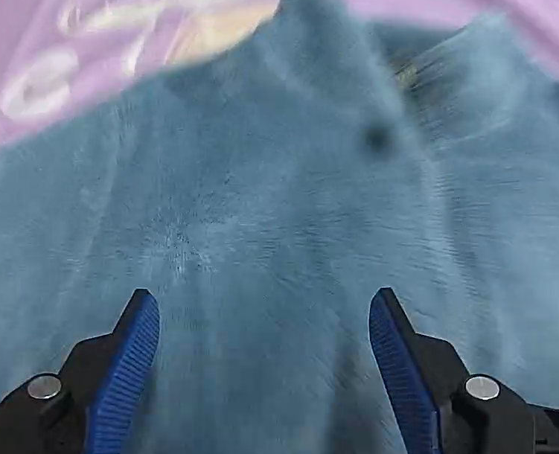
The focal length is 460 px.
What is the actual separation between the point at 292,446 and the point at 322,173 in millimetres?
107

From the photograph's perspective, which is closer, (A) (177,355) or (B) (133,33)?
(A) (177,355)

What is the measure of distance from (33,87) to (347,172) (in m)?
0.199

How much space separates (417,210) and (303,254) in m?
0.050

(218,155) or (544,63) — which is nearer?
(218,155)

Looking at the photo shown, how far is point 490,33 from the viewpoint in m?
0.219

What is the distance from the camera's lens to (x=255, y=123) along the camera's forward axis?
0.654 ft

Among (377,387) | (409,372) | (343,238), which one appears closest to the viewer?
(409,372)

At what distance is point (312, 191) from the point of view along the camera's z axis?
18.1cm

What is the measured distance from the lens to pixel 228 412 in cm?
13.9

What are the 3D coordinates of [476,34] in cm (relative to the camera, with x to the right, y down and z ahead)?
(10.7, -10.1, 21.4)

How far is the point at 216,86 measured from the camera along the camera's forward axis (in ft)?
0.669

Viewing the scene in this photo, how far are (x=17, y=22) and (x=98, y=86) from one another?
13.0 centimetres

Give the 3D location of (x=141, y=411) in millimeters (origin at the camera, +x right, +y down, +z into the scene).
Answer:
(-44, 61, 137)

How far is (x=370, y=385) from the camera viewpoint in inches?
5.64

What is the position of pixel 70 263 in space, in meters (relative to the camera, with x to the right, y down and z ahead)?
(-0.081, 0.015, 0.164)

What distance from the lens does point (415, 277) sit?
16.1 cm

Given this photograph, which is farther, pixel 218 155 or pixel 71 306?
pixel 218 155

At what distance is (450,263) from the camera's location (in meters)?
0.164

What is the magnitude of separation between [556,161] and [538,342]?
101 millimetres

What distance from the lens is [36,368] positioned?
5.43 inches

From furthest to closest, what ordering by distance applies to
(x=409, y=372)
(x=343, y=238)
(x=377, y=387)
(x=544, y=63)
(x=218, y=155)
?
(x=544, y=63)
(x=218, y=155)
(x=343, y=238)
(x=377, y=387)
(x=409, y=372)

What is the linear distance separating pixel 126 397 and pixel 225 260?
8.1cm
